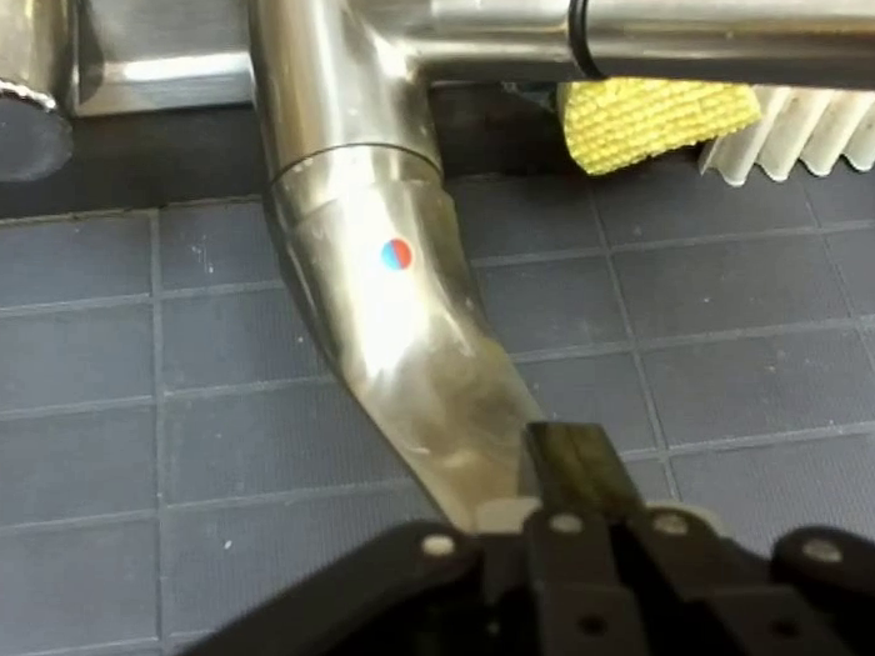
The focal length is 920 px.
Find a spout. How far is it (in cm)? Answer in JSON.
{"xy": [361, 206], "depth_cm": 24.0}
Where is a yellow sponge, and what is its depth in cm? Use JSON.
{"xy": [634, 119], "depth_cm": 33.5}
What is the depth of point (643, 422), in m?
0.367
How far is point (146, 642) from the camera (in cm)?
32.2
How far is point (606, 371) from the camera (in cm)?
37.8
